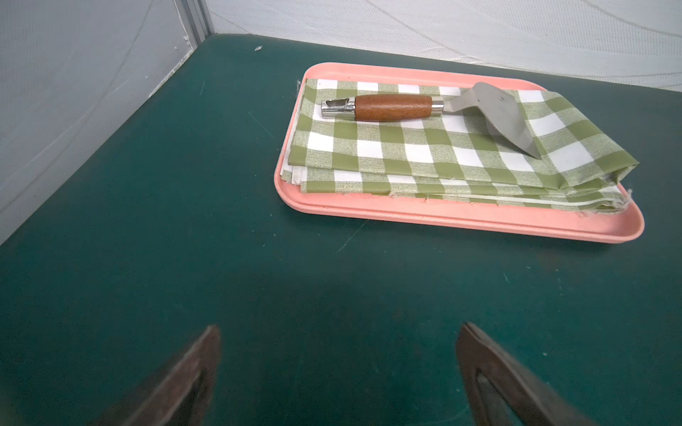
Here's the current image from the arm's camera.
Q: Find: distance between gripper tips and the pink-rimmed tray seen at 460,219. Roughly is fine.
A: 14 centimetres
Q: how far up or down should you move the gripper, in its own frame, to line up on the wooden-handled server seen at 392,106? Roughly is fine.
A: 6 centimetres up
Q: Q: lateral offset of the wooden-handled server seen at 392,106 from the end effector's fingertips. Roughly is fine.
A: 5 centimetres to the right
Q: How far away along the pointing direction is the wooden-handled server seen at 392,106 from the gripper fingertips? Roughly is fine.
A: 19 centimetres
